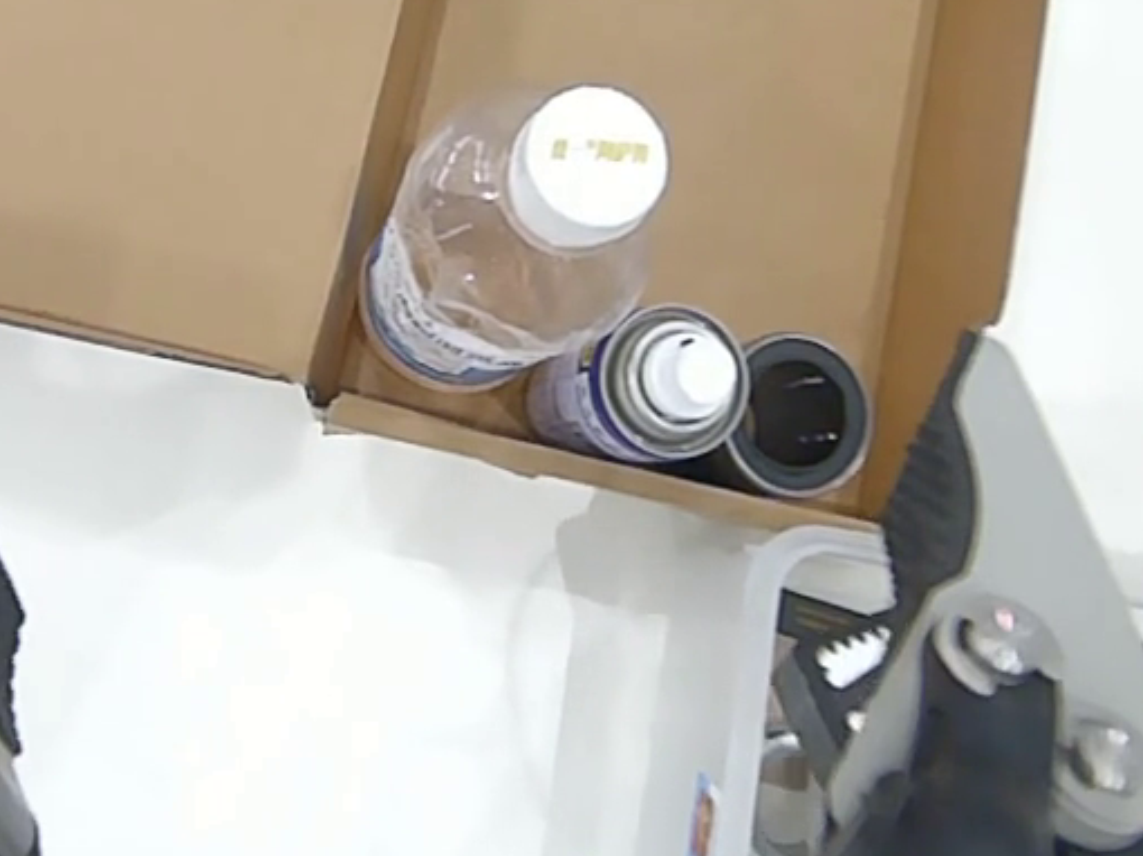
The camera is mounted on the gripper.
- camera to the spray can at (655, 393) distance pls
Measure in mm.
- ~300mm.
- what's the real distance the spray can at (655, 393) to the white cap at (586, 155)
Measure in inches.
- ~4in.
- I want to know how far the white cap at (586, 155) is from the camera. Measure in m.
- ~0.21m.
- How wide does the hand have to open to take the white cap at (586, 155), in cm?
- ~3cm.
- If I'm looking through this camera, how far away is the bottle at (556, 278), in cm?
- ~25cm.
